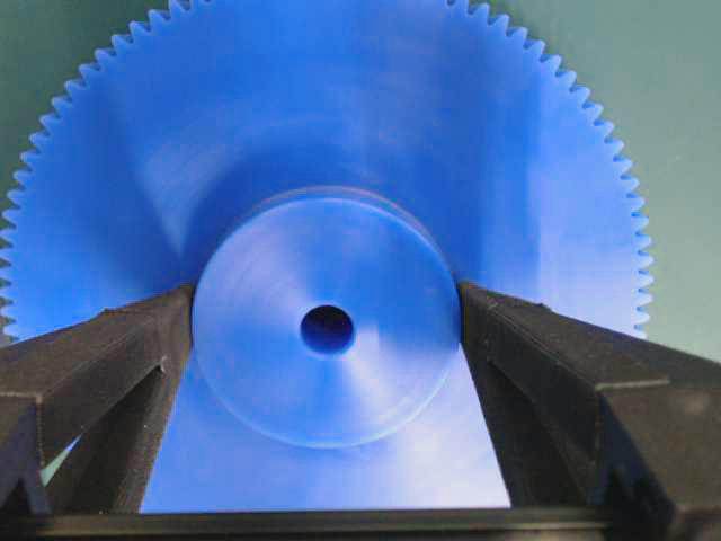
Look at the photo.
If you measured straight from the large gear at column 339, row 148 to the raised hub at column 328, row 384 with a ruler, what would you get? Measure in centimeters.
~5.4 centimeters.
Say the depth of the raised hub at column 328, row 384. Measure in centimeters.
~16.5 centimeters.
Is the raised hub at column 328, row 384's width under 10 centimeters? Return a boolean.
True
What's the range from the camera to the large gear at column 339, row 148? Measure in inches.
~6.3 inches.
